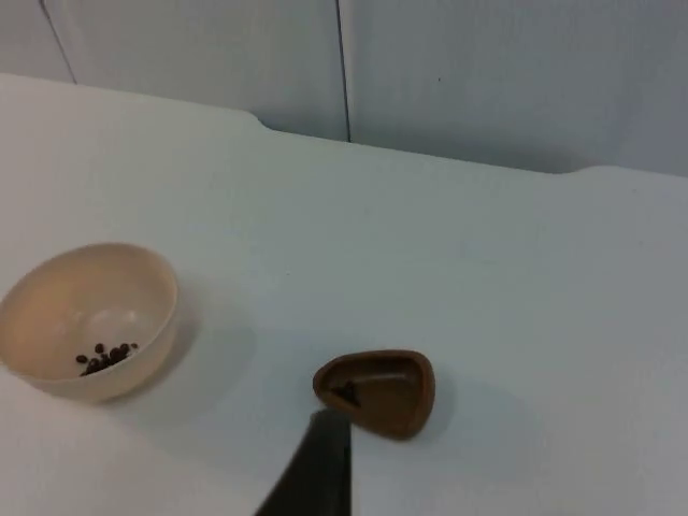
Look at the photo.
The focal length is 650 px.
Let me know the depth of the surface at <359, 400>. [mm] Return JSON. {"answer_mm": 516}
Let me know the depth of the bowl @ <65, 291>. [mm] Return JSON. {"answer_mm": 574}
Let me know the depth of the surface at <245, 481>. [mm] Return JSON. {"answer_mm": 483}
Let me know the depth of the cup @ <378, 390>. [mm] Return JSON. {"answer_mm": 521}
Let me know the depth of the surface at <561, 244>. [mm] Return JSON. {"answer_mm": 627}
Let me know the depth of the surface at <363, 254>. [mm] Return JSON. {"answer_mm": 638}
